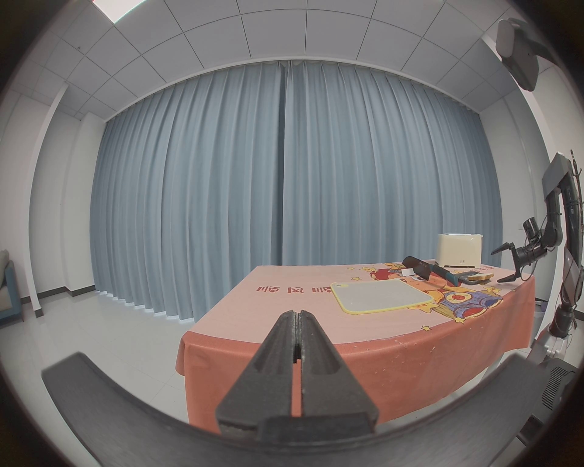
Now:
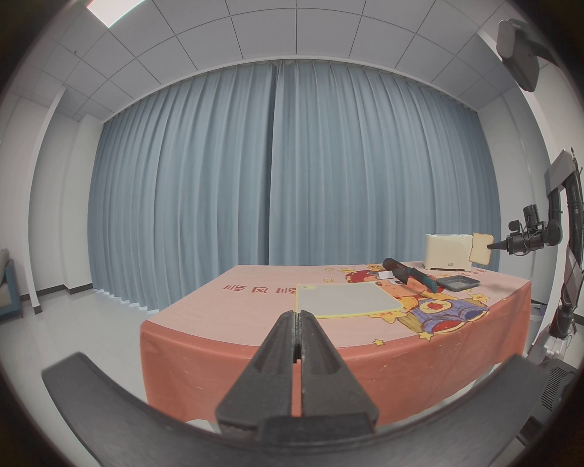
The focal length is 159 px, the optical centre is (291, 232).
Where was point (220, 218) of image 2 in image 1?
[231, 218]
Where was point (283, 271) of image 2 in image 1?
[309, 271]
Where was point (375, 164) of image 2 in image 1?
[385, 165]
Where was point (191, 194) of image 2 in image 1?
[201, 194]
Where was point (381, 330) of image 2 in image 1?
[423, 318]
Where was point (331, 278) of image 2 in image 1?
[358, 276]
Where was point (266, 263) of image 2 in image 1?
[280, 263]
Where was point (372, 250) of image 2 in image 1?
[382, 249]
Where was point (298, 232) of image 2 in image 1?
[311, 232]
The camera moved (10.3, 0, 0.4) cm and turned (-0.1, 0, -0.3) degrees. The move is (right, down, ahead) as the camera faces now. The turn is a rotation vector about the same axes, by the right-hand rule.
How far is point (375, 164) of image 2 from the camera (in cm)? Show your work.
Match in image 1: (385, 165)
Lens distortion: too large to triangulate
Depth by eye ~ 124.8 cm
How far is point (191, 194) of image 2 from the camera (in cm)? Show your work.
Match in image 1: (201, 194)
Lens distortion: too large to triangulate
Depth by eye ~ 127.5 cm
